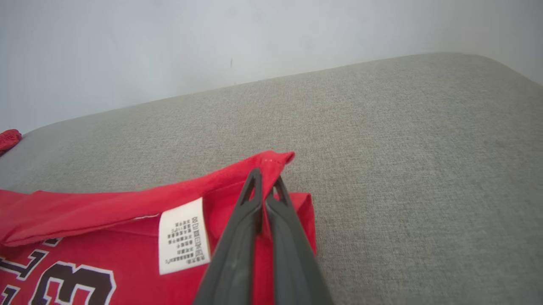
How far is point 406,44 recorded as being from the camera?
0.42m

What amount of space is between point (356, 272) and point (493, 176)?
0.406ft

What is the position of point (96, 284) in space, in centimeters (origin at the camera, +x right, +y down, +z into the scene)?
(-12.2, 9.4, 14.0)

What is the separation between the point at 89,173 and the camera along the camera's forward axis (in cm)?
24.2

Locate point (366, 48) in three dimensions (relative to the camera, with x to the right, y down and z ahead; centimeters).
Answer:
(20.6, -21.9, 43.9)

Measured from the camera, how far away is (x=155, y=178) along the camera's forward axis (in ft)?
0.69

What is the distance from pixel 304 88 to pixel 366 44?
0.26m

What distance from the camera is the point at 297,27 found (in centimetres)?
42.5

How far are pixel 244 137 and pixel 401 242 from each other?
164mm

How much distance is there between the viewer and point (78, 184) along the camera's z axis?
0.758 ft

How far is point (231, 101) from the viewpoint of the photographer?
301 mm

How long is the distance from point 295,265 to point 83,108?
0.82 m

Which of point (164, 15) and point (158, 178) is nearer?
point (158, 178)

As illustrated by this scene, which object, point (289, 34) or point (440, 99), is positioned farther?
point (289, 34)

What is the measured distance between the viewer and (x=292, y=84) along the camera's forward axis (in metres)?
0.30

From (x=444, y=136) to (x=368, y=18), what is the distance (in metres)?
0.34

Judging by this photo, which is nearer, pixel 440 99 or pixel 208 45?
pixel 440 99

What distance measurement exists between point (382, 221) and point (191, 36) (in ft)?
1.66

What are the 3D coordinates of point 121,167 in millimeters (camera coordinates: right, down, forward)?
(-170, 18, 235)

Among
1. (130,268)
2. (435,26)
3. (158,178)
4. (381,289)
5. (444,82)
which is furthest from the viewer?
(435,26)

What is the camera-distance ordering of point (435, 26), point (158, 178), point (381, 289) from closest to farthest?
point (381, 289), point (158, 178), point (435, 26)

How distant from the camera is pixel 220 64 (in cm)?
49.3

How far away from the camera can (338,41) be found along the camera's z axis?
1.428 ft
